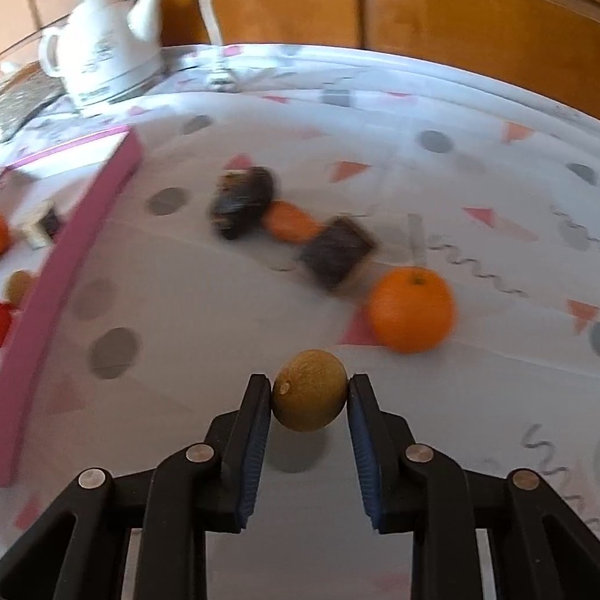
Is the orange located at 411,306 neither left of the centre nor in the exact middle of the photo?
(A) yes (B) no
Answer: (A) yes
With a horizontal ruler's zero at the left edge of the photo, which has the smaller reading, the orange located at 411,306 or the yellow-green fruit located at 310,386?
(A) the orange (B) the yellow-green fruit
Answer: (B) the yellow-green fruit
